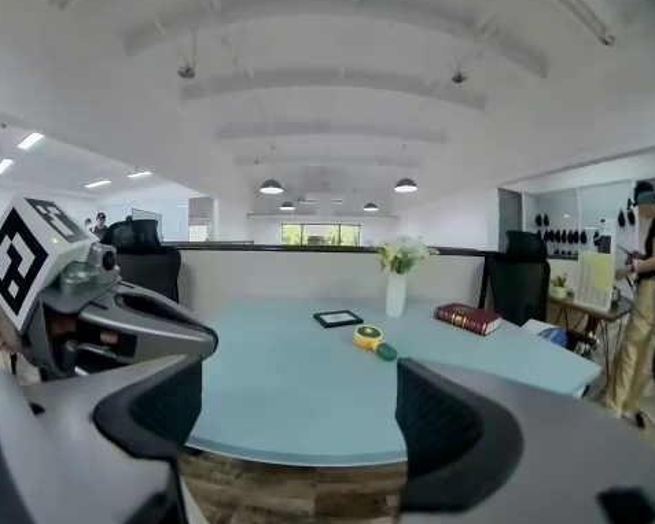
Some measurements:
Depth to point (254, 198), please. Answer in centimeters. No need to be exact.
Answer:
Approximately 591 centimeters
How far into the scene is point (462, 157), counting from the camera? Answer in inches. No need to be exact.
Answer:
Approximately 156 inches
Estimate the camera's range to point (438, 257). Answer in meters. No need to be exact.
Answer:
Approximately 1.08 meters
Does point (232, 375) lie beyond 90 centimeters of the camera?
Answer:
No
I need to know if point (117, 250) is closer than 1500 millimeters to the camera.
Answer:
Yes
